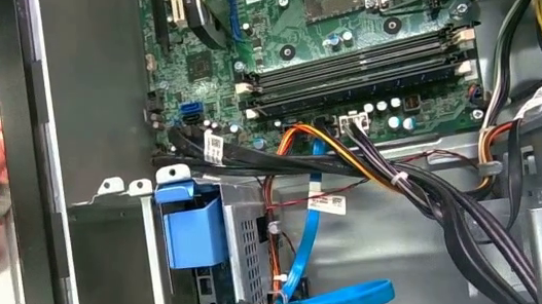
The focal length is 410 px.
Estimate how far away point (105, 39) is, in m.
0.289
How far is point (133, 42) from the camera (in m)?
0.336
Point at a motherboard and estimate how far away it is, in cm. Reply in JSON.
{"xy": [261, 45], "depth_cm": 31.8}
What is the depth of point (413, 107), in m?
0.280
